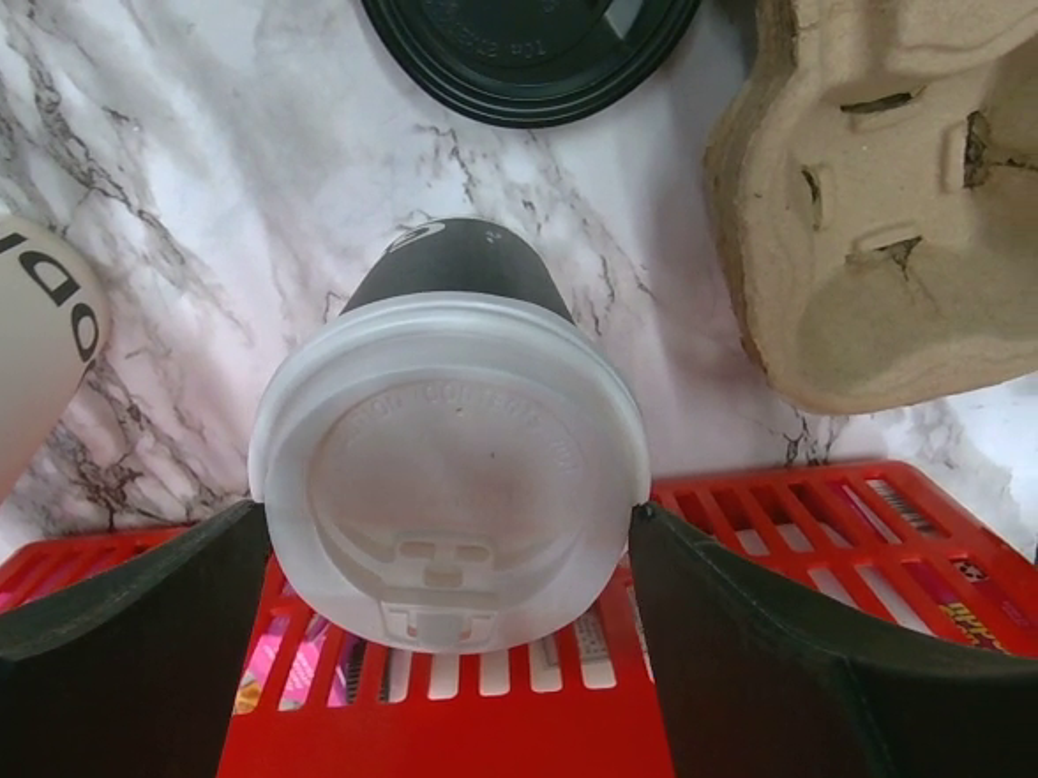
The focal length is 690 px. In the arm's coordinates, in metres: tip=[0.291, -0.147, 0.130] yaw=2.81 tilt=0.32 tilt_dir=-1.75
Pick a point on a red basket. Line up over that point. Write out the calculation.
Red basket: pixel (463, 763)
Going straight down, the gripper lands at: (448, 515)
Offset right in the picture ≈ 0.003 m
Offset up in the picture ≈ -0.071 m
Picture right, in the arm's axes = (cos(yaw), sin(yaw)) = (cos(2.81), sin(2.81)) = (-0.946, 0.326)
Picture up, in the arm's axes = (-sin(yaw), cos(yaw)) = (-0.326, -0.946)
Move = offset right × picture right + offset up × picture up = 0.003 × (-0.946, 0.326) + (-0.071) × (-0.326, -0.946) = (0.020, 0.068) m
New position = tip + move = (0.291, -0.147) + (0.020, 0.068) = (0.311, -0.079) m
Distance to move = √(0.020² + 0.068²) = 0.071 m
Lined up to begin with (within 0.02 m)? 0.071 ≥ 0.02, so no
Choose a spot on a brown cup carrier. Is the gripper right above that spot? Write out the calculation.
Brown cup carrier: pixel (871, 159)
Going straight down, the gripper lands at: (448, 515)
Offset right in the picture ≈ 0.116 m
Offset up in the picture ≈ 0.056 m
Picture right, in the arm's axes = (cos(yaw), sin(yaw)) = (cos(2.81), sin(2.81)) = (-0.946, 0.326)
Picture up, in the arm's axes = (-sin(yaw), cos(yaw)) = (-0.326, -0.946)
Move = offset right × picture right + offset up × picture up = 0.116 × (-0.946, 0.326) + 0.056 × (-0.326, -0.946) = (-0.128, -0.015) m
New position = tip + move = (0.291, -0.147) + (-0.128, -0.015) = (0.163, -0.162) m
Distance to move = √((-0.128)² + (-0.015)²) = 0.129 m
Lined up (within 0.02 m)? 0.129 ≥ 0.02, so no
